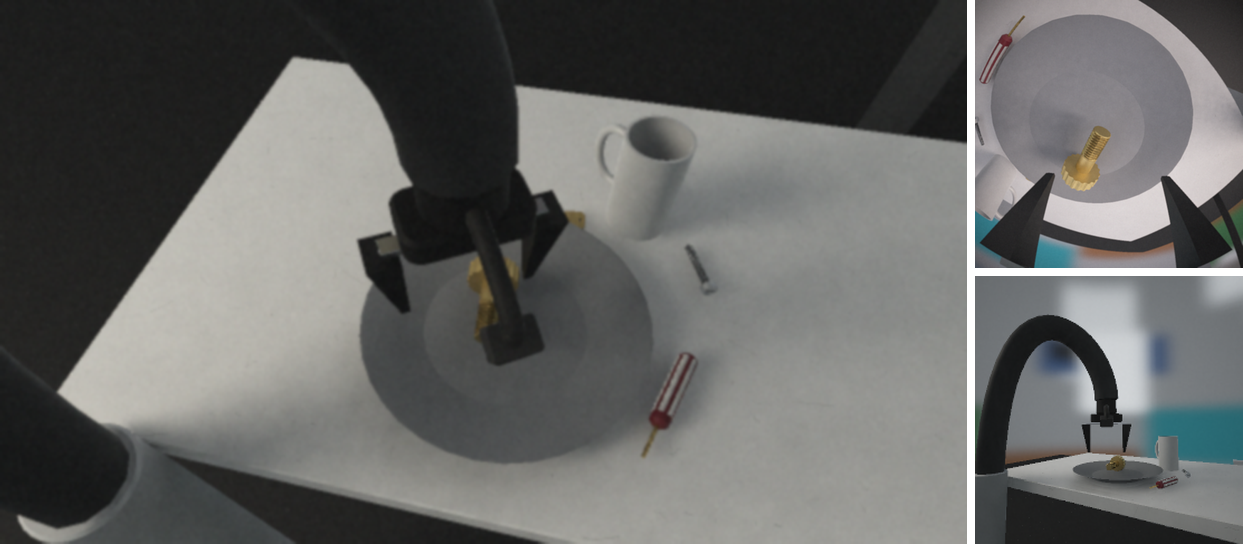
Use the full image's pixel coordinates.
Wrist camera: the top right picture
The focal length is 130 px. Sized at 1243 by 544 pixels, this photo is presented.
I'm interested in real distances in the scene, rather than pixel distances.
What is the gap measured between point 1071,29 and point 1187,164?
24.5 centimetres

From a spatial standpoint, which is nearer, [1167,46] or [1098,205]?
[1167,46]

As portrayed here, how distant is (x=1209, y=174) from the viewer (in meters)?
0.214

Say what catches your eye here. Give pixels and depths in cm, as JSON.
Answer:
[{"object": "mug", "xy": [994, 186], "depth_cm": 15.1}, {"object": "bolt", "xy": [1085, 161], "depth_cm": 14.4}, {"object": "plate", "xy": [1088, 92], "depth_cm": 13.9}, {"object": "screwdriver", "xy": [997, 55], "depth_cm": 10.0}]

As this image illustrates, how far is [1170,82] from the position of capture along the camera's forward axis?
11.8cm

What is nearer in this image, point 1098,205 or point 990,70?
point 990,70

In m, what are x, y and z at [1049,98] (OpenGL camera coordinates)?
(-0.068, 0.041, -0.142)

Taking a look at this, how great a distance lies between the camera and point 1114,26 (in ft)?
0.299

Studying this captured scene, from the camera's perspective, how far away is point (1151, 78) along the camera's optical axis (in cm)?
12.2

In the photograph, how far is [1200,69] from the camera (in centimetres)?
12.2

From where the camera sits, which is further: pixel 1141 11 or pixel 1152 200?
pixel 1152 200

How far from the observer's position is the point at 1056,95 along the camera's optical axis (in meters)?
0.140

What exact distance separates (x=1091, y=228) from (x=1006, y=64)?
443 millimetres

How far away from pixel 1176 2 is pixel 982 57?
1136 millimetres

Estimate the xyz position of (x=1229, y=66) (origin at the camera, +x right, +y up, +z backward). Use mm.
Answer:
(1043, 583, -729)

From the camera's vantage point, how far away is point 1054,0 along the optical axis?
8.6 cm

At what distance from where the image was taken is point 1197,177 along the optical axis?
216 millimetres

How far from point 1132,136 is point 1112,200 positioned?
4.80 inches
